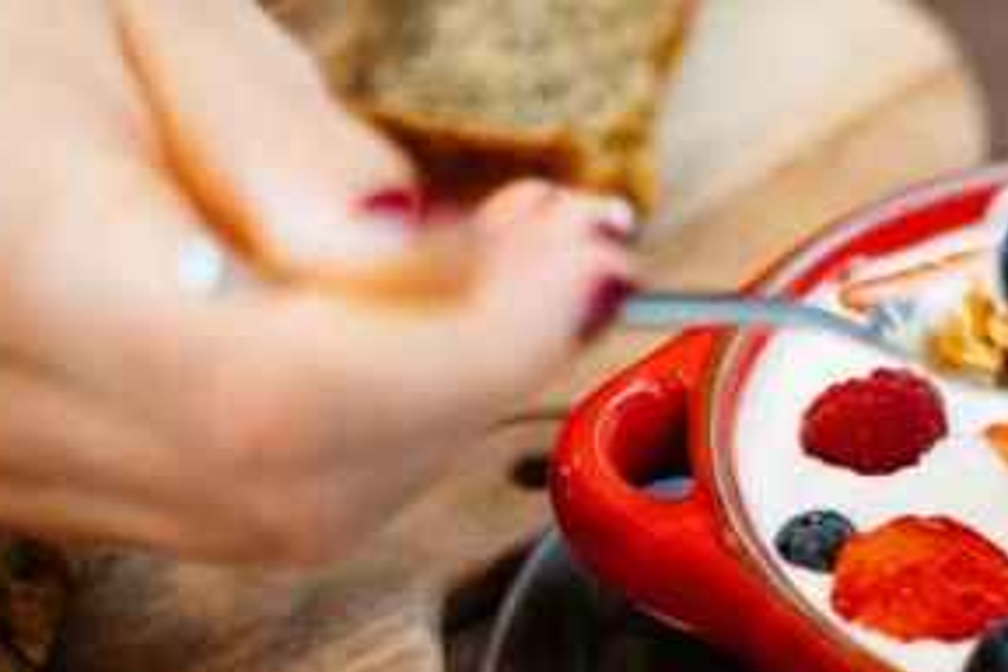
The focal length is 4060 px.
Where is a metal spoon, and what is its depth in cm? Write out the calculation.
Location: (778, 320)
Edge pixels: (628, 299), (995, 386)
Apparent span = sqrt((995 - 628)^2 + (386 - 299)^2) = 377 px
Real span ≈ 5.1 cm
Distance from the camera = focal length * real span / apparent span = 4060 * 5.1 / 377 = 54.9 cm
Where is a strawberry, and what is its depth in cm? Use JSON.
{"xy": [939, 582], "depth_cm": 58.9}
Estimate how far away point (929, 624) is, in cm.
58.7
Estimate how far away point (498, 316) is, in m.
0.527
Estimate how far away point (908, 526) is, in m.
0.599
